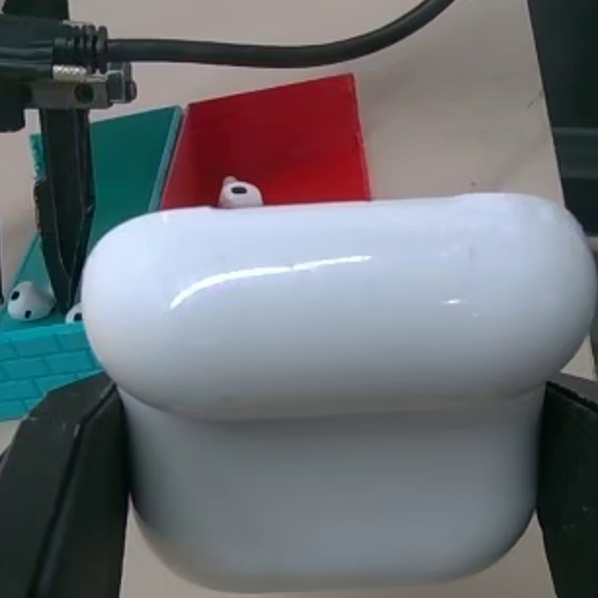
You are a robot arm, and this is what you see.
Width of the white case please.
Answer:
roughly 0.044 meters
